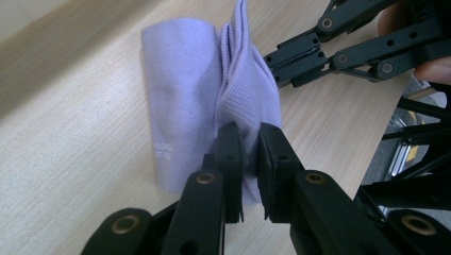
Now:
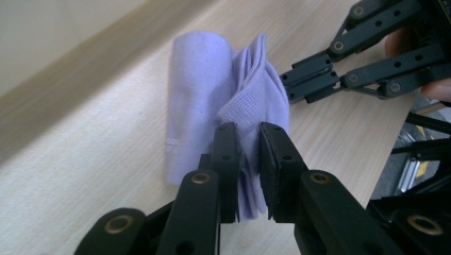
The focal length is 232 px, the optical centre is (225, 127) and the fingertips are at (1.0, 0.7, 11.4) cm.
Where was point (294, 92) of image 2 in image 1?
[278, 76]
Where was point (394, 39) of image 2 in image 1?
[387, 15]
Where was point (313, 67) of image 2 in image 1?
[299, 47]
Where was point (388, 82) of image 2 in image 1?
[380, 62]
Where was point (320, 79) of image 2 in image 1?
[307, 60]
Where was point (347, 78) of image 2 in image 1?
[335, 58]
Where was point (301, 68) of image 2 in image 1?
[286, 48]
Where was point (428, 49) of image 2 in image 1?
[423, 25]
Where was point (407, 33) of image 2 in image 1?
[401, 8]
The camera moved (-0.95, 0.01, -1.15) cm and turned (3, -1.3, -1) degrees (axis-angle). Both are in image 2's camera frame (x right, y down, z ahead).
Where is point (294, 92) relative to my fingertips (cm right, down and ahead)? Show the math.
Same point in image 1: (278, 76)
Lens distortion: small
With the camera's turn undone = (278, 76) rotated by (-3, 1.3, 1) degrees = (284, 89)
Parallax in x = 284 - 294 = -10 px
Pixels from centre = 284 - 225 = 59 px
Depth = (focal length * move right - pixels from centre * move ahead) / parallax = (232 * (-0.95) - 59 * (-1.15)) / (-10) = (-220.4 - (-67.85)) / (-10) = -152.55 / (-10) = 15.3 cm
Right of the camera = (x - centre x) * depth / focal length = (294 - 225) * 15.3 / 232 = 4.6 cm
Down from the camera = (y - centre y) * depth / focal length = (92 - 127) * 15.3 / 232 = -2.3 cm
From the fingertips = (right, down, depth) - fingertips = (4.6, -2.3, 15.3) - (1.0, 0.7, 11.4) = (3.6, -3.0, 3.9) cm
Between the fingers? no
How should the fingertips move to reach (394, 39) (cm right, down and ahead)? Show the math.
Same point in image 1: (387, 15)
Lens distortion: small
With the camera's turn undone = (387, 15) rotated by (-3, 1.3, 1) degrees = (393, 31)
Parallax in y = 31 - 39 = -8 px, too small to triangulate
Estimated depth: about 15.8 cm
Right of the camera = (x - centre x) * depth / focal length = (394 - 225) * 15.8 / 232 = 11.5 cm
Down from the camera = (y - centre y) * depth / focal length = (39 - 127) * 15.8 / 232 = -6.0 cm
From the fingertips = (right, down, depth) - fingertips = (11.5, -6.0, 15.8) - (1.0, 0.7, 11.4) = (10.5, -6.7, 4.4) cm
Between the fingers? no
